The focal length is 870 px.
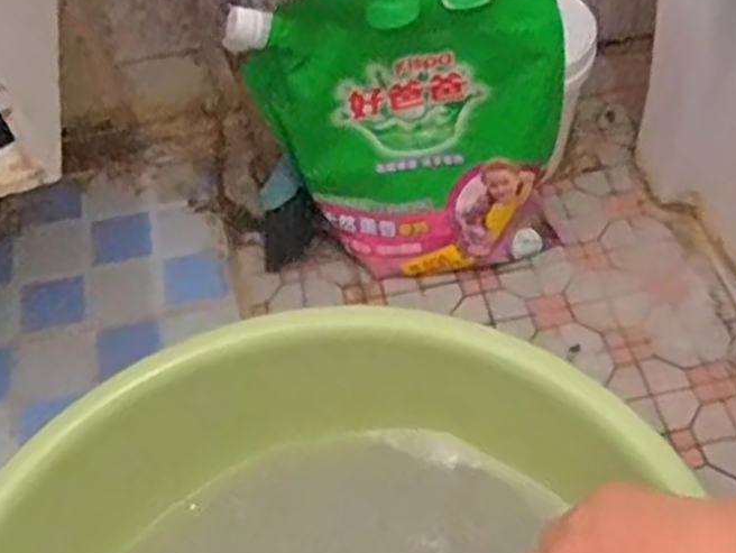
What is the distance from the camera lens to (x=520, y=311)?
915 millimetres

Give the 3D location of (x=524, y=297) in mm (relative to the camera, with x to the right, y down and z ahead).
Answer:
(169, 23, 932)

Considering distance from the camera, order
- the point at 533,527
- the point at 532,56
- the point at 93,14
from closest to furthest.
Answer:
the point at 533,527 → the point at 532,56 → the point at 93,14

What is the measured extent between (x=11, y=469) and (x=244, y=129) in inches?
25.07

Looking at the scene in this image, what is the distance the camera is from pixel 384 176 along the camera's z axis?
0.87 m

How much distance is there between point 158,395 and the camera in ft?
1.73

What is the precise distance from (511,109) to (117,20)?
47.5 centimetres

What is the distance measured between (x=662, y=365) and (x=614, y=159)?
29.2 centimetres

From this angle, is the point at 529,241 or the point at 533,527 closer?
the point at 533,527

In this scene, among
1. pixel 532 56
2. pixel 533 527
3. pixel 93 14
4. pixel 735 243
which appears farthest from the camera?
pixel 93 14

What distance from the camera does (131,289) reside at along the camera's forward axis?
981 millimetres

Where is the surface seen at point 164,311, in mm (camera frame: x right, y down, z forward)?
(-219, 38, 961)

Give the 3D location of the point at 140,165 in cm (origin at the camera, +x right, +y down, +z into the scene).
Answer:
(-27.3, -13.4, 108.2)

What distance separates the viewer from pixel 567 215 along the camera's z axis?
100.8cm

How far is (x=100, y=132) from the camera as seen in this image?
3.584 feet

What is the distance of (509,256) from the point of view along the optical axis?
0.94 metres

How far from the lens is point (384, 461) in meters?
0.55

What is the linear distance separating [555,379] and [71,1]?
75.0cm

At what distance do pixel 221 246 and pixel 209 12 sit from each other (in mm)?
267

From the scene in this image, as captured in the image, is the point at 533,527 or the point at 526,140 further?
the point at 526,140

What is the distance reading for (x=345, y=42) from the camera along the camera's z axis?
2.525 ft

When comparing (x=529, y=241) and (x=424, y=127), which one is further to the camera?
(x=529, y=241)

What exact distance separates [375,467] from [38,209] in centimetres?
65.5
